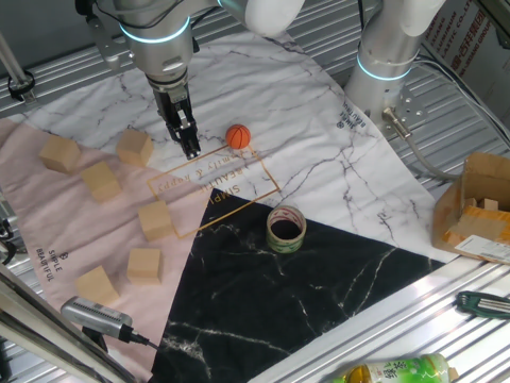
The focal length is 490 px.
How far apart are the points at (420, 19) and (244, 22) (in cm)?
44.2
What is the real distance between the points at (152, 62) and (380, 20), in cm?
49.5
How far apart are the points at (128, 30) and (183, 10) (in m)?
0.082
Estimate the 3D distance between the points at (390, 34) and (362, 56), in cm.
10.4
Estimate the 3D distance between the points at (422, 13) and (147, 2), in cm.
53.9
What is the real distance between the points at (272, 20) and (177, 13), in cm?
13.3
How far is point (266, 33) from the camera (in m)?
0.655
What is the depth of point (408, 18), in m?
0.916
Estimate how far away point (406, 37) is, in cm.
97.2
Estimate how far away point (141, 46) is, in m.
0.703
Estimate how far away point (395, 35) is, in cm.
97.1
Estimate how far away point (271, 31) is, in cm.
65.5
